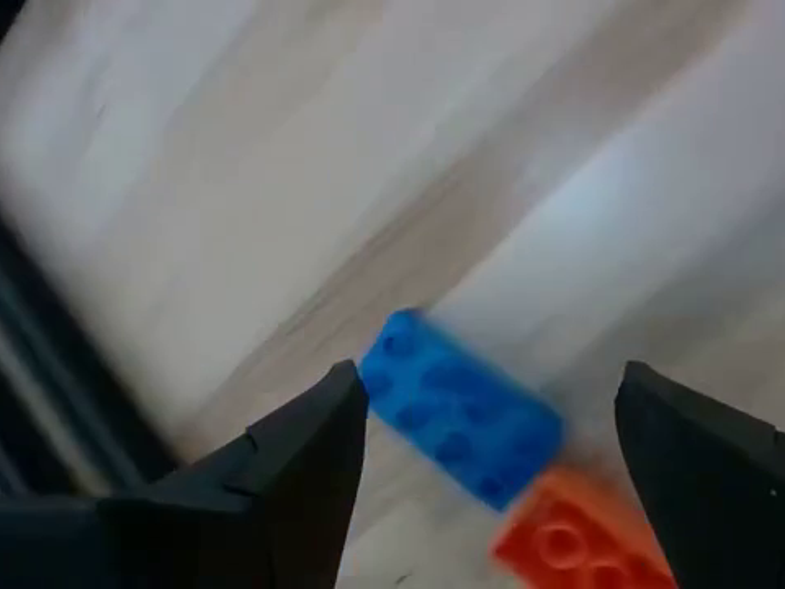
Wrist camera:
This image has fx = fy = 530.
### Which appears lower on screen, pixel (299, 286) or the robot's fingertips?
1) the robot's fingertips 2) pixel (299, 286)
1

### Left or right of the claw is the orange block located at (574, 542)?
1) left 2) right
2

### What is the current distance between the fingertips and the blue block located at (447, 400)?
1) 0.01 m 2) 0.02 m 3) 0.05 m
3

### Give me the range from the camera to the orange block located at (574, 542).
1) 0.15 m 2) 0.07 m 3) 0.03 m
1

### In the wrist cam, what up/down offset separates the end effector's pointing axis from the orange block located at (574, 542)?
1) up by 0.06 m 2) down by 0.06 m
2

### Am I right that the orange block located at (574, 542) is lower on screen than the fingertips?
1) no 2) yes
2

